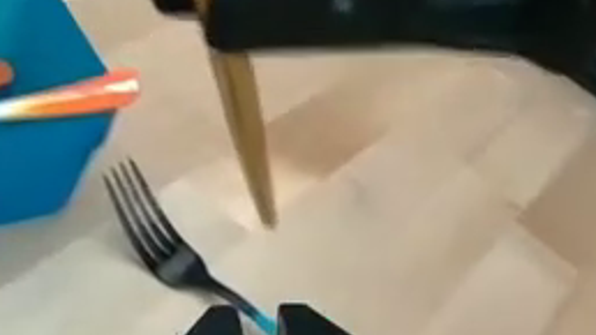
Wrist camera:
<question>Of the two, point <75, 280> and point <352, 107>, which is closest to the camera?</question>
<answer>point <75, 280></answer>
<question>Please tell me the depth of point <306, 172> as seen from the camera. Answer in centimeters.</question>
<answer>42.9 centimeters</answer>
<question>Which is the more distant of point <571, 255> and point <114, 174>?</question>
<answer>point <571, 255></answer>
<question>I want the one farther from the camera, point <490, 197> or point <91, 56>.</question>
<answer>point <490, 197></answer>
<question>how far between point <114, 174> and point <91, 56>
Answer in centimeters.</question>
<answer>7.0 centimeters</answer>
<question>Point <75, 280> from point <352, 107>, distance? Answer in centimeters.</question>
<answer>23.3 centimeters</answer>
